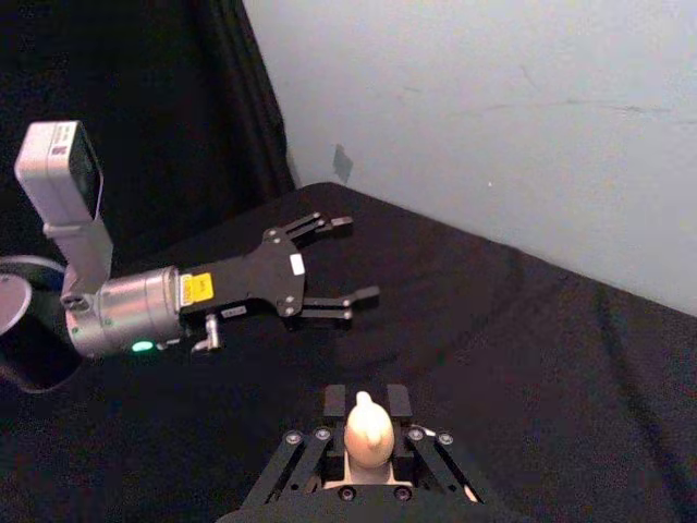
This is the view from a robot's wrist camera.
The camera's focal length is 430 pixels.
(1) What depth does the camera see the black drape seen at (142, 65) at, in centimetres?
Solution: 77.5 cm
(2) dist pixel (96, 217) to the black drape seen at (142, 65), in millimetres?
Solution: 677 mm
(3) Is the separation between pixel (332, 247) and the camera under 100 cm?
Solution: yep
